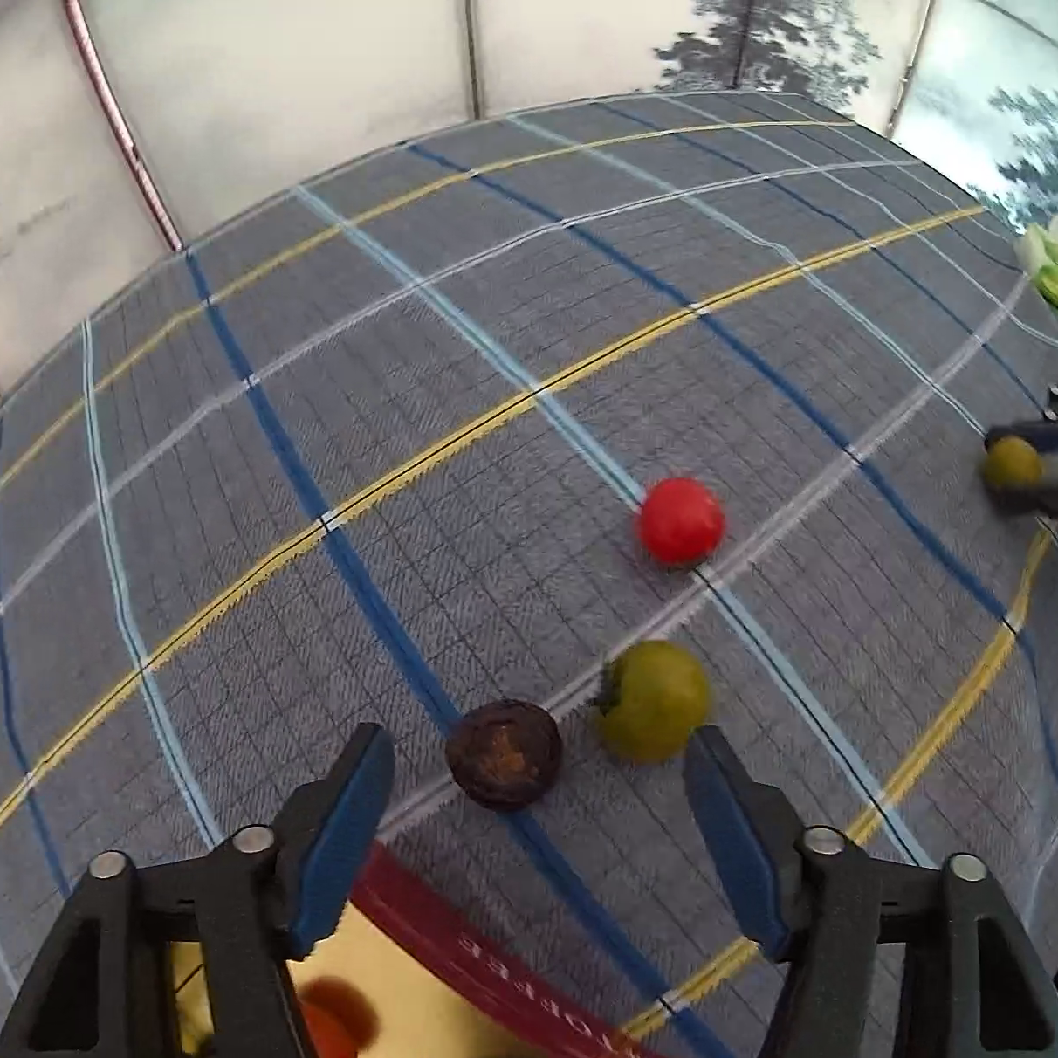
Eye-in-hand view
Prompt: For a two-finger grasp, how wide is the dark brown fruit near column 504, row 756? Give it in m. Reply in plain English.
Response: The estimated width of the dark brown fruit near column 504, row 756 is 0.034 m.

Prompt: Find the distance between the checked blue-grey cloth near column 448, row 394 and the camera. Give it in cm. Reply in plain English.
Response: From where the picture was taken, the checked blue-grey cloth near column 448, row 394 is about 22.5 cm away.

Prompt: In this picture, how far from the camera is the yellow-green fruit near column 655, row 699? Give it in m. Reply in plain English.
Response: The camera is separated from the yellow-green fruit near column 655, row 699 by 0.145 m.

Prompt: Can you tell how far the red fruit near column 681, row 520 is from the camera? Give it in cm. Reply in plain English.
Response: The range from the camera to the red fruit near column 681, row 520 is 17.4 cm.

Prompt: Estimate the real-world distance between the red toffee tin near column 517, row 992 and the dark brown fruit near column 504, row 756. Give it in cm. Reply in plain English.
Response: Straight-line distance, the red toffee tin near column 517, row 992 to the dark brown fruit near column 504, row 756: 7.1 cm.

